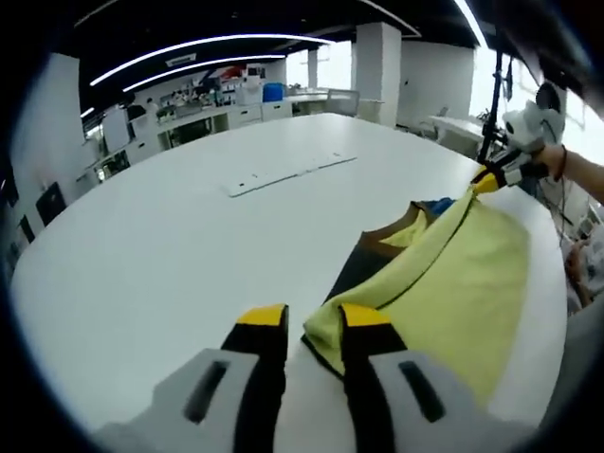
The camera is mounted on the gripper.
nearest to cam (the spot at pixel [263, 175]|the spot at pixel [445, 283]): spot at pixel [445, 283]
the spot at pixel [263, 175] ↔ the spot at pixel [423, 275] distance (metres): 0.325
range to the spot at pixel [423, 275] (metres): 0.172
